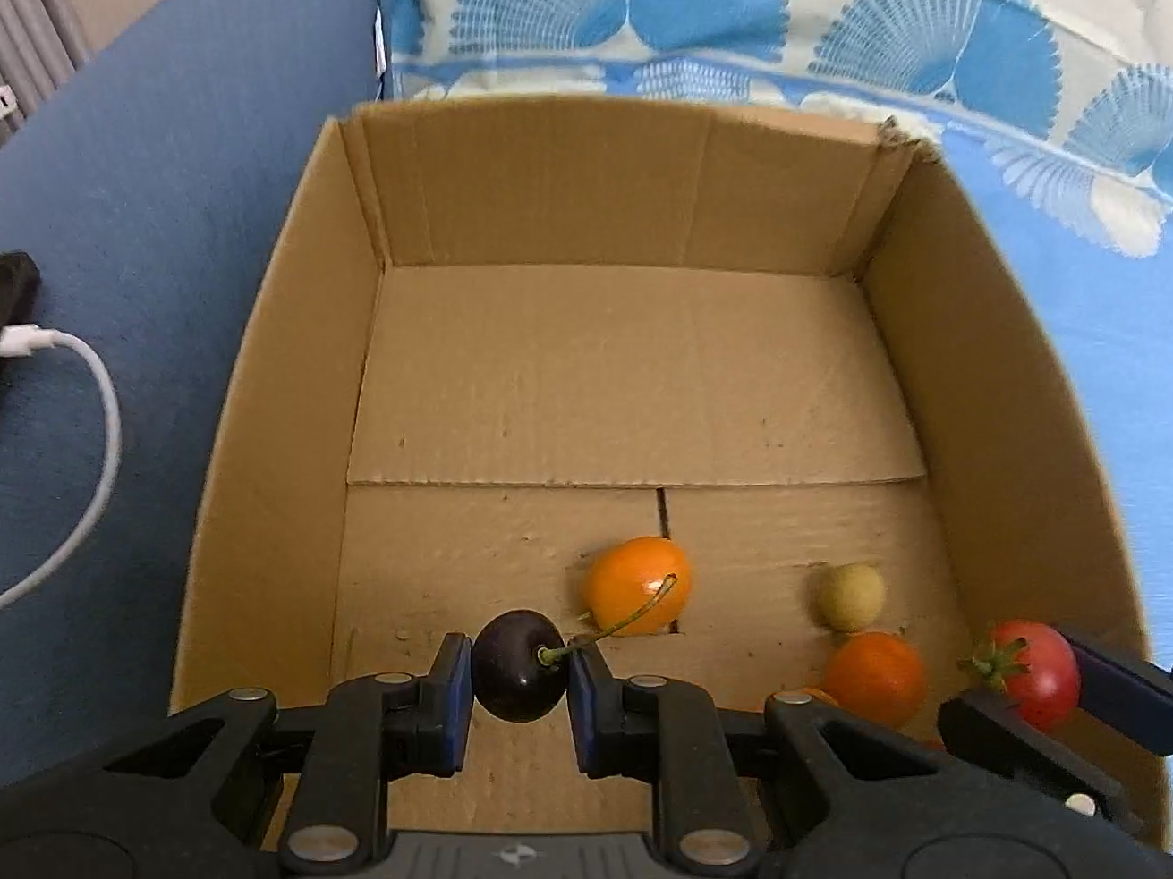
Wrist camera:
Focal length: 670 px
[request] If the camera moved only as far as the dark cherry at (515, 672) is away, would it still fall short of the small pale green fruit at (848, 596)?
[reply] Yes.
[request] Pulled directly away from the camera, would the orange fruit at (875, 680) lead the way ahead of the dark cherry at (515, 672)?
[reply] Yes.
